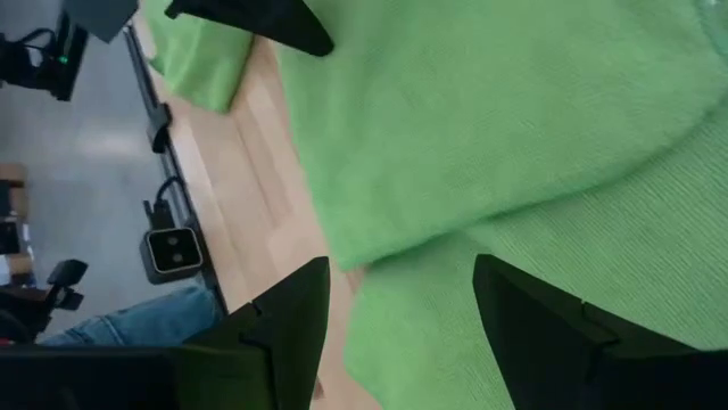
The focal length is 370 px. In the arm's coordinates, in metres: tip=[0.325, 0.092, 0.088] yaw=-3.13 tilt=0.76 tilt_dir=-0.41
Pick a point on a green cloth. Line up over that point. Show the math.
Green cloth: pixel (203, 47)
Going straight down, the gripper lands at: (502, 238)
Gap right in the picture ≈ -0.240 m
Gap up in the picture ≈ 0.135 m
Picture right, in the arm's axes = (cos(yaw), sin(yaw)) = (cos(-3.13), sin(-3.13)) = (-1.000, -0.012)
Picture up, in the arm's axes = (-sin(yaw), cos(yaw)) = (0.012, -1.000)
Move = gap right × picture right + gap up × picture up = -0.240 × (-1.000, -0.012) + 0.135 × (0.012, -1.000) = (0.242, -0.132) m
New position = tip + move = (0.325, 0.092) + (0.242, -0.132) = (0.567, -0.040) m
Distance to move = √(0.242² + (-0.132)²) = 0.276 m
Already lined up (within 0.02 m)? 0.276 ≥ 0.02, so no
